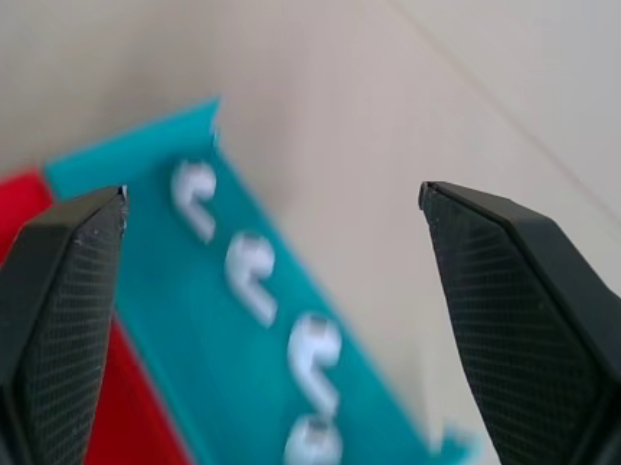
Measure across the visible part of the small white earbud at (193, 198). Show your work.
Real size: about 2.8 cm
Endpoints: (193, 163), (193, 231)
Size in the image = 231 - 163 = 68 px
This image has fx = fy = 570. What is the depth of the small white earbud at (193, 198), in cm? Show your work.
Depth = focal length * real size / size in the image = 570 * 2.8 / 68 = 23.5 cm
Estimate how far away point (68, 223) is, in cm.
7.7
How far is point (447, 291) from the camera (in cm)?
9.4
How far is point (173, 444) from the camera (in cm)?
18.7
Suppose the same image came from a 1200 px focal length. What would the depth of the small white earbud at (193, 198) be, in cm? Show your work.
Depth = focal length * real size / size in the image = 1200 * 2.8 / 68 = 49.4 cm
